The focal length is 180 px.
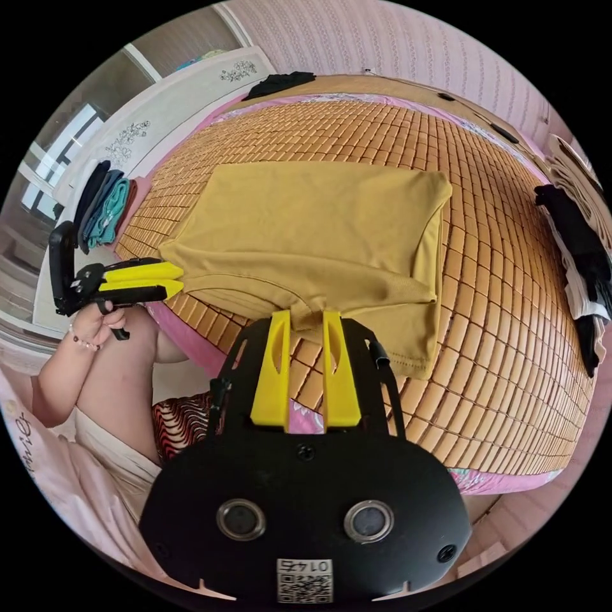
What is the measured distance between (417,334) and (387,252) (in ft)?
0.30

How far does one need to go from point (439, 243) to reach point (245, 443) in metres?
0.23

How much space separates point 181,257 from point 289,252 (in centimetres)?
17.8

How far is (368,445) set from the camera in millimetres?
45

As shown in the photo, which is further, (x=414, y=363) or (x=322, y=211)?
(x=322, y=211)

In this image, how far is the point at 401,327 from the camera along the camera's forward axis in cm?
15.4

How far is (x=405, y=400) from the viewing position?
0.14 metres

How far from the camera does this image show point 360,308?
164 mm

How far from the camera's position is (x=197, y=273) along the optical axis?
223 millimetres

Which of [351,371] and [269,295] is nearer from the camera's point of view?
[351,371]

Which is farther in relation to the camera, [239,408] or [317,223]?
[317,223]

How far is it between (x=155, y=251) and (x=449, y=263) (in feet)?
1.65

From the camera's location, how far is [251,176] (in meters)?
0.25

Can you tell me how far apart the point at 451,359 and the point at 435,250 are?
114 millimetres

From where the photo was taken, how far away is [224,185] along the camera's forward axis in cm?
26.2

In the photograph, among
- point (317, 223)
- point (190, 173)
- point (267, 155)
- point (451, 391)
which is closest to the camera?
point (451, 391)

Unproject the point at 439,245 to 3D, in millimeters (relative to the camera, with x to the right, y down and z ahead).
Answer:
(146, -75, 159)

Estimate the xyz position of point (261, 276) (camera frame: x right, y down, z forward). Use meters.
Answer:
(-0.053, -0.041, 0.197)

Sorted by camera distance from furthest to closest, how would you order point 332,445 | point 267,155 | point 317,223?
point 267,155, point 317,223, point 332,445

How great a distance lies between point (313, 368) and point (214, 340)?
126mm

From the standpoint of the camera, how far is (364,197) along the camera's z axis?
0.645 ft

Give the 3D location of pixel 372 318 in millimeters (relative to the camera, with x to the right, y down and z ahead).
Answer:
(61, 5, 161)

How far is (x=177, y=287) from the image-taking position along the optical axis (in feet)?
0.67
